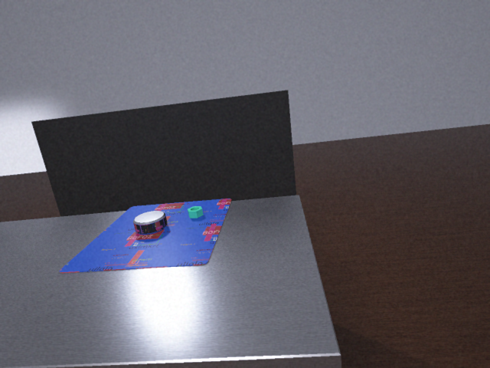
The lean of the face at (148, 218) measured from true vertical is 89°.
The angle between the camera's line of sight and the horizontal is 17°.
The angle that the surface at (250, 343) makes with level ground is 0°.
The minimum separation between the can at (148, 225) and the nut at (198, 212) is 6 centimetres.
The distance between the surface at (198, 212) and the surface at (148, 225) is 14 centimetres.
